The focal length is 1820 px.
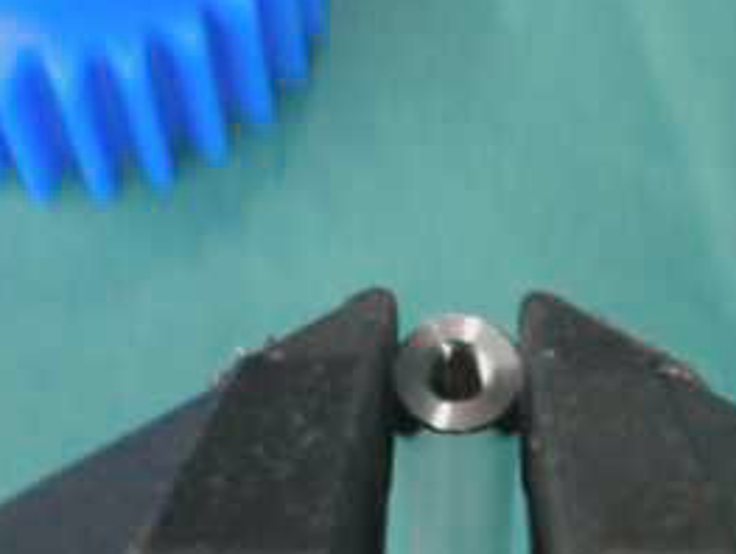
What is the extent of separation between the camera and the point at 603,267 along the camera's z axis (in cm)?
27.2

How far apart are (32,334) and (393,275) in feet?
0.177

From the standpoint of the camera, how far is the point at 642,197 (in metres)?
0.278

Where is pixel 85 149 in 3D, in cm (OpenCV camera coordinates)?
(-4.2, -1.9, 27.2)

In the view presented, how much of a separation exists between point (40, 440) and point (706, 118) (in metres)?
0.113

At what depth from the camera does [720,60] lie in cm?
29.0

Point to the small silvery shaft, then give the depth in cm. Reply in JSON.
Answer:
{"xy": [460, 373], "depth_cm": 15.8}

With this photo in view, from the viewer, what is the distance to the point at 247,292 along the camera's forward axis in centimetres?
27.3

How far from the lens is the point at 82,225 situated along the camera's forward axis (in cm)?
28.0

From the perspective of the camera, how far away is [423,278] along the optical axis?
27.3cm

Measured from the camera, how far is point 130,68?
0.259 metres

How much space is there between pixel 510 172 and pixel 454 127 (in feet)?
0.039

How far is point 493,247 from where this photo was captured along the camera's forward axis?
0.902 ft

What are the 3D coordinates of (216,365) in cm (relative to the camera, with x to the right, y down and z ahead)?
(-2.2, 1.3, 26.8)

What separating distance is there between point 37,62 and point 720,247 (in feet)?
0.341
